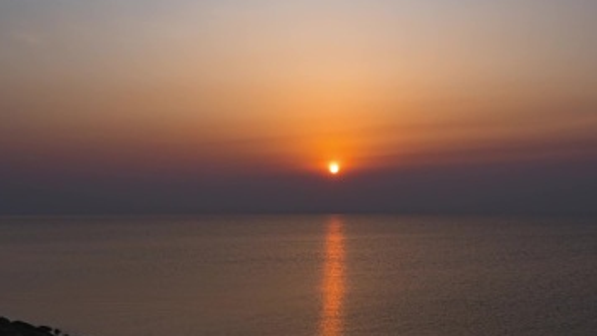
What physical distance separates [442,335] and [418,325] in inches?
214

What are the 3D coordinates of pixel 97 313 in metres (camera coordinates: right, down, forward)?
(-17.39, 12.62, 68.02)

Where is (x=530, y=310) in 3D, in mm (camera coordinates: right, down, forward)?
(20863, 12758, 69422)

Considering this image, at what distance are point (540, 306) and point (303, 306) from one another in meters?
22.1

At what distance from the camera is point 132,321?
208 feet

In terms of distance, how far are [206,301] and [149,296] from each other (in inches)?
290

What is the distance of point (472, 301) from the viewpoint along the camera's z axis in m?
76.3

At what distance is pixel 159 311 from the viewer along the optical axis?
68983mm

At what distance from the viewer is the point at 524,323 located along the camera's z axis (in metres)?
61.5

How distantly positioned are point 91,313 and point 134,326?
8.93 metres

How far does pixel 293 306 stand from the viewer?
242ft

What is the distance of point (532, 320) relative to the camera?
208ft

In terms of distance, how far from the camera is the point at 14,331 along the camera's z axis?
44.4 meters

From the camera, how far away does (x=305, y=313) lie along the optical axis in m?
69.0

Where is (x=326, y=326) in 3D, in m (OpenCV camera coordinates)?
(2.25, 12.47, 61.16)

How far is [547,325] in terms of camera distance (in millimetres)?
60289
